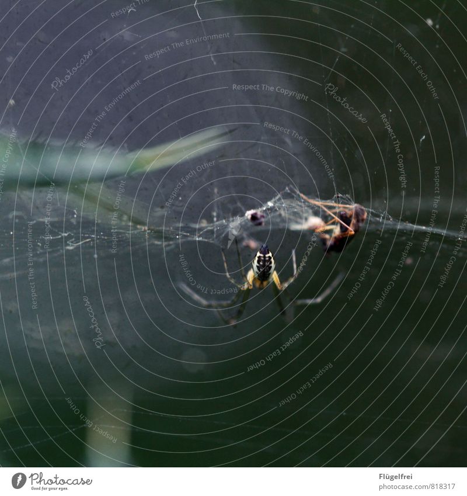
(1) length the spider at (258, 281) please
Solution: approx. 0.7 inches
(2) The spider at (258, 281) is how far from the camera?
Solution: approx. 2.9 inches
